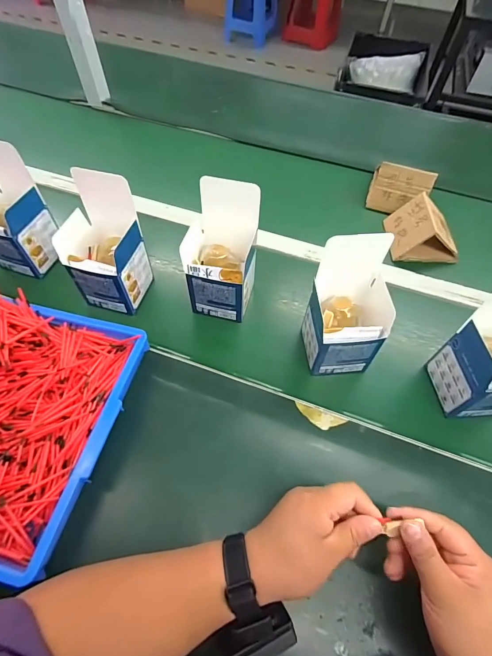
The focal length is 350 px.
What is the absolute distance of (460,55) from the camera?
1.715 metres

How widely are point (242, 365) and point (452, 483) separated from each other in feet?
1.074

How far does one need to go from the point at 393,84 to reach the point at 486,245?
5.883 feet

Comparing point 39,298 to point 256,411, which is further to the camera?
point 39,298

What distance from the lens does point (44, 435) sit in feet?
1.362

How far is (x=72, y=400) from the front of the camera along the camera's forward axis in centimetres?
43.9

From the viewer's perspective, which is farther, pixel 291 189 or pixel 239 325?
pixel 291 189

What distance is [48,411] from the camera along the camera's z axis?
423 mm

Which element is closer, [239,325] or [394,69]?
[239,325]

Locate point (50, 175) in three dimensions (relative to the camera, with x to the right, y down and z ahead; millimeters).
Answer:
(-409, -319, 730)

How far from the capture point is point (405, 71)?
6.710 ft

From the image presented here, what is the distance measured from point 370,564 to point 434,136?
956mm

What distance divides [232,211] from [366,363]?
0.274 m

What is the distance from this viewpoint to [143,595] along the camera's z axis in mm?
318

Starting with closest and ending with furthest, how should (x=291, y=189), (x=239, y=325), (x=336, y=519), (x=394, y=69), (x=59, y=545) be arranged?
(x=336, y=519)
(x=59, y=545)
(x=239, y=325)
(x=291, y=189)
(x=394, y=69)

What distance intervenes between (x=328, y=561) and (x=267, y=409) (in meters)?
0.191

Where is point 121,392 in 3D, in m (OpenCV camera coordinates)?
(-0.150, 0.078, 0.420)

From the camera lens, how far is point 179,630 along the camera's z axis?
30.4 cm

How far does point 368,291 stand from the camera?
0.458 m

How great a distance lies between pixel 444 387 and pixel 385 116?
0.808 m

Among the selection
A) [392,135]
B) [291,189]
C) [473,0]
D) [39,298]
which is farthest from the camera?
[473,0]

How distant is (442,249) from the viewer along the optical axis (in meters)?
0.597

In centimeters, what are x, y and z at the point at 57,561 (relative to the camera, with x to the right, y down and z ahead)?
(-21.1, 26.0, 39.0)
